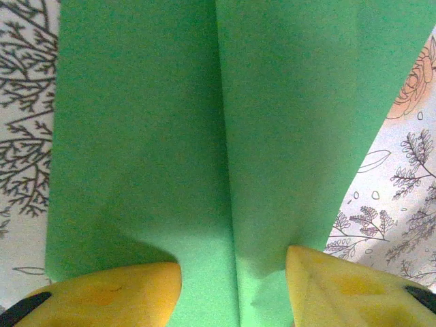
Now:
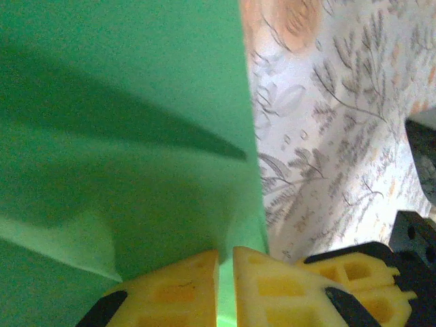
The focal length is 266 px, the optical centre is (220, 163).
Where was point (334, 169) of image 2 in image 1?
[400, 236]
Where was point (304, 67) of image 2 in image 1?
[396, 133]
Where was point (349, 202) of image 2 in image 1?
[408, 273]
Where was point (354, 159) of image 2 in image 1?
[428, 232]
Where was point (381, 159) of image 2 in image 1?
out of view
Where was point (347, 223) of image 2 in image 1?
hidden
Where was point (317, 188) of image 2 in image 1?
[374, 248]
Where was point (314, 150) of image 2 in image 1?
[382, 212]
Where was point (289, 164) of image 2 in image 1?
[351, 217]
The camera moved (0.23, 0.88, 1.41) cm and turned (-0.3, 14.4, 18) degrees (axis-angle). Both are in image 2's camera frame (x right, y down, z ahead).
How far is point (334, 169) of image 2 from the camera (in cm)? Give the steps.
In image 1: (400, 236)
Lens distortion: small
Corrected for the turn = (400, 236) rotated by (0.3, -14.4, -18) degrees = (327, 183)
Parallax in y = 183 - 169 = 14 px
Pixels from centre = 183 - 163 = 20 px
Depth = (focal length × move down - pixels from centre × move ahead) / parallax = (266 × 0.88 - 20 × 1.41) / 14 = (234.08 - 28.2) / 14 = 205.88 / 14 = 14.7 cm
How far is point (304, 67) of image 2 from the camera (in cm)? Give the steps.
In image 1: (396, 133)
Lens distortion: small
Corrected for the turn = (396, 133) rotated by (0.3, -14.4, -18) degrees = (298, 98)
Parallax in y = 98 - 67 = 31 px
Pixels from centre = 98 - 163 = -65 px
Depth = (focal length × move down - pixels from centre × move ahead) / parallax = (266 × 0.88 - (-65) × 1.41) / 31 = (234.08 - (-91.65)) / 31 = 325.73 / 31 = 10.5 cm
